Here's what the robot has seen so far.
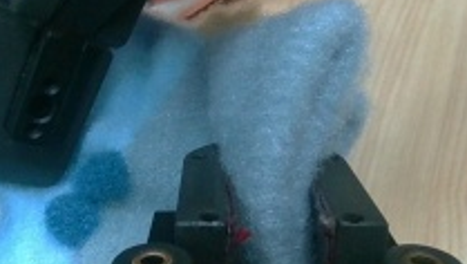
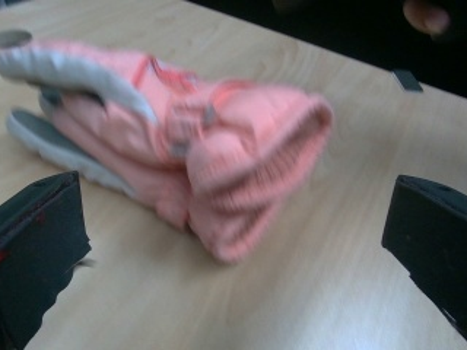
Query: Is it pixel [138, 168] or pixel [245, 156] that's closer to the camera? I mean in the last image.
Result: The nearer one is pixel [245, 156].
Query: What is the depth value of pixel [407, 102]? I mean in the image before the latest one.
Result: Somewhere near 249 millimeters.
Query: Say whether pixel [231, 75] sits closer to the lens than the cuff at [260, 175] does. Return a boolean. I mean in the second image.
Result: false
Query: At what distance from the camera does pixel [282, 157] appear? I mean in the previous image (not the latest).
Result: The depth is 85 millimeters.
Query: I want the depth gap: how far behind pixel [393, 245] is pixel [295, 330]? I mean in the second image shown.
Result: Just about 90 millimeters.
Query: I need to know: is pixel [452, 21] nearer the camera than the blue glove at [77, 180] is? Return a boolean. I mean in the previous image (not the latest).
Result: false
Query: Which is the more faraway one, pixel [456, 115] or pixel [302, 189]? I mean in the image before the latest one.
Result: Pixel [456, 115] is the farther one.
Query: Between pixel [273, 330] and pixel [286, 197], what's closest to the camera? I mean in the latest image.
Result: It's pixel [273, 330].
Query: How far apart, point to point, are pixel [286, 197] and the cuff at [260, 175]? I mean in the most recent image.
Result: 84 millimeters
